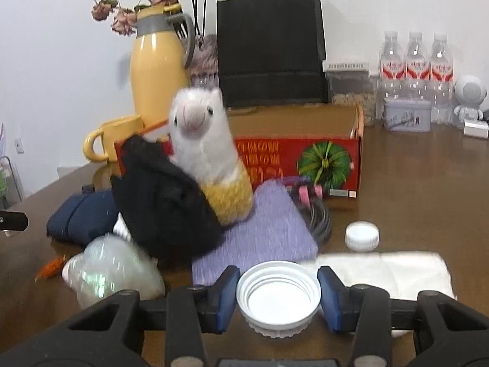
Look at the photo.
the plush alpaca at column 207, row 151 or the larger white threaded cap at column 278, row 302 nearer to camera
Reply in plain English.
Comparing how far the plush alpaca at column 207, row 151 and the larger white threaded cap at column 278, row 302 are from the camera, the nearer is the larger white threaded cap.
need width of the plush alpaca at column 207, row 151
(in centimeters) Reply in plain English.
The plush alpaca at column 207, row 151 is roughly 4.9 cm across.
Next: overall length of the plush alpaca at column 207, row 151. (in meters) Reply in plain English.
Measured along its longest side, the plush alpaca at column 207, row 151 is about 0.119 m.
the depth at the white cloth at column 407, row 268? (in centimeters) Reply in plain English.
From where the picture was taken, the white cloth at column 407, row 268 is about 20.8 cm away.
